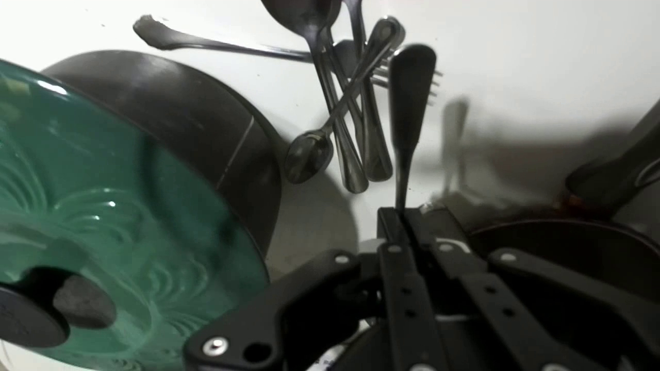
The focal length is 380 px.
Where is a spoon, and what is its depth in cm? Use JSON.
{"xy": [308, 157], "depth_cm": 27.1}
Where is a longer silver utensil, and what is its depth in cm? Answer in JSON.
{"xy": [413, 60], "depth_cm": 13.3}
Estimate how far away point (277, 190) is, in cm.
26.8
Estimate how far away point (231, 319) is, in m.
0.094
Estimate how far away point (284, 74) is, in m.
0.242
